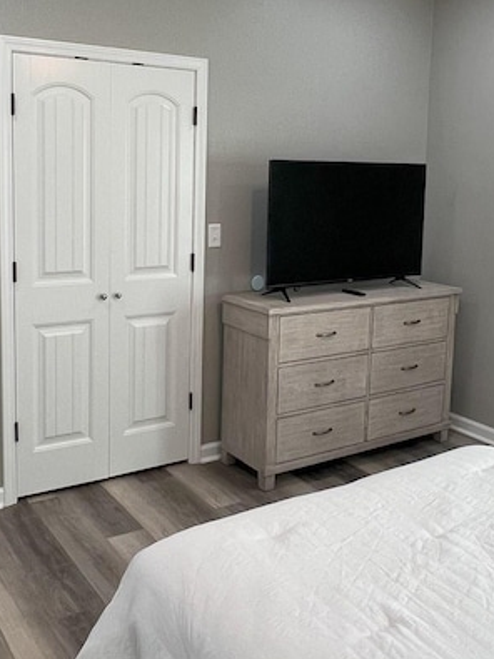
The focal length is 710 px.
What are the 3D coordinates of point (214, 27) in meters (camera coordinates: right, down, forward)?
(-0.16, -1.48, 3.32)

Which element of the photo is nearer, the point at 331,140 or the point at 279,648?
the point at 279,648

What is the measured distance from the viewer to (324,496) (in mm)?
2041

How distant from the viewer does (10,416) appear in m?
3.17

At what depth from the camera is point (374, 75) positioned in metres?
3.93

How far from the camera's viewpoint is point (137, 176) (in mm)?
3264

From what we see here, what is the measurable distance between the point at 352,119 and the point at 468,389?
1693 mm

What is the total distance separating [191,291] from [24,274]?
841 mm

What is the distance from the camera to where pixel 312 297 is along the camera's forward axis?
3.58 meters

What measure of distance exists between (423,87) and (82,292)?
2.41 meters

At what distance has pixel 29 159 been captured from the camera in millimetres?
2967

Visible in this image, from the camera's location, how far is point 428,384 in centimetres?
395

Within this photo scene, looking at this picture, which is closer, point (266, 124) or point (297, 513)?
point (297, 513)

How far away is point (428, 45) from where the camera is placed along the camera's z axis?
162 inches

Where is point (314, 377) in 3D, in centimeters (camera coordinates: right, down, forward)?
(33, 22, 349)

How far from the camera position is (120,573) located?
2.75 meters

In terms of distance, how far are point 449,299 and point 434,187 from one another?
783 millimetres

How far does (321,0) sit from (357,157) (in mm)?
877

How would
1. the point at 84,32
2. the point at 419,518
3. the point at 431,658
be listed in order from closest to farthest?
the point at 431,658 → the point at 419,518 → the point at 84,32

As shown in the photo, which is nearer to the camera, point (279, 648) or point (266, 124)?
point (279, 648)

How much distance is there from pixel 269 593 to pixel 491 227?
2.92 metres

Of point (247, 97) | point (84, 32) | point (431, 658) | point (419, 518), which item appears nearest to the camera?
point (431, 658)

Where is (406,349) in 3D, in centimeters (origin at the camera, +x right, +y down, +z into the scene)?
(84, 9, 380)
